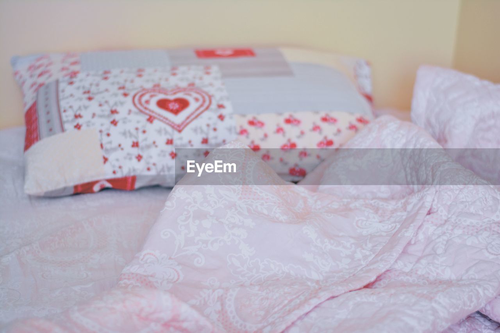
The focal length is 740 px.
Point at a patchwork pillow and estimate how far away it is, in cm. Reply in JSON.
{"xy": [179, 110], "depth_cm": 128.9}
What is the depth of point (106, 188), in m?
1.30
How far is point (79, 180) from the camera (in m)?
1.25
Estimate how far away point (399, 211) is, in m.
1.08
